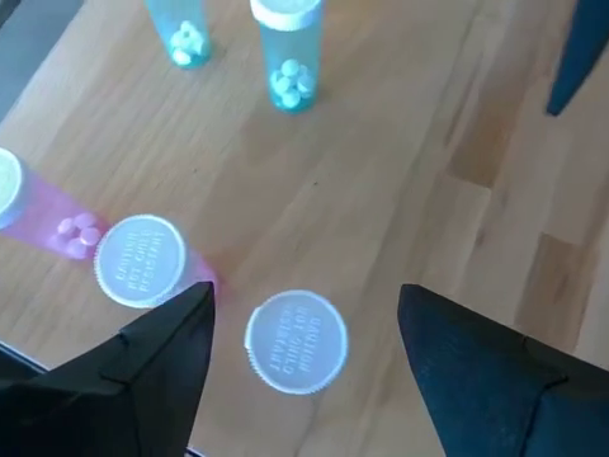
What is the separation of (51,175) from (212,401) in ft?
0.42

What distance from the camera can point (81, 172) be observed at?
0.19m

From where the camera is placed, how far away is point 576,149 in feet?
1.15

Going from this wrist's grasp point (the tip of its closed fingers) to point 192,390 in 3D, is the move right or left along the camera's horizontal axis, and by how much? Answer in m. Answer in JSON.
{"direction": "left", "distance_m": 0.026}

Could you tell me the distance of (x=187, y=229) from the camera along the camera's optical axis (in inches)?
7.09

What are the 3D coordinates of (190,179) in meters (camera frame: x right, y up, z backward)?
(-0.053, 0.023, -0.187)

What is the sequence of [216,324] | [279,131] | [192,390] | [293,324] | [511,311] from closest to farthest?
[192,390]
[293,324]
[216,324]
[279,131]
[511,311]

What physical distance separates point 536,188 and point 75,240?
335mm

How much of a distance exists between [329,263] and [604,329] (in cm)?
25.6

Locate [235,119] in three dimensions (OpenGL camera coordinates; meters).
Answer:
(-0.033, 0.052, -0.196)

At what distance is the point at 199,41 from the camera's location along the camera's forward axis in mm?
197

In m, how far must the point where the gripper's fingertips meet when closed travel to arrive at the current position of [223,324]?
0.07

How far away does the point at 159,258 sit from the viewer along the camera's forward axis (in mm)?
114

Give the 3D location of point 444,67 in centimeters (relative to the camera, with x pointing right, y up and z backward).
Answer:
(6.7, 7.7, -20.3)

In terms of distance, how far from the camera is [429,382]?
0.302ft

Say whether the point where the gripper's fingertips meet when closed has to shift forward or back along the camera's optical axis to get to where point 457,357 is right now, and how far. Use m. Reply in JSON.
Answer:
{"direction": "back", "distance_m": 0.028}

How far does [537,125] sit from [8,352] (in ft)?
1.32

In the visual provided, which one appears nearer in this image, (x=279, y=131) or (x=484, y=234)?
(x=279, y=131)

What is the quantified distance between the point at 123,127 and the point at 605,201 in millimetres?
358

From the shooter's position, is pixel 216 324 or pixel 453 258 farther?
pixel 453 258

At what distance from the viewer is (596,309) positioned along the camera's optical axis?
0.32m

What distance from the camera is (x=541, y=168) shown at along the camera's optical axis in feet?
1.14

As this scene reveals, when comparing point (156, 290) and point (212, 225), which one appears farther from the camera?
point (212, 225)

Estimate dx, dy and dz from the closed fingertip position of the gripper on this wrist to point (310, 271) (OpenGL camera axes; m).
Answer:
(-0.001, 0.002, -0.065)

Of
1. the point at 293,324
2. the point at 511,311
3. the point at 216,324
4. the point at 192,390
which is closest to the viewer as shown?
the point at 192,390

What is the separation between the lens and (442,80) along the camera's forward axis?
20.1 cm

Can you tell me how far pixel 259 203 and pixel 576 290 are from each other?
0.882 ft
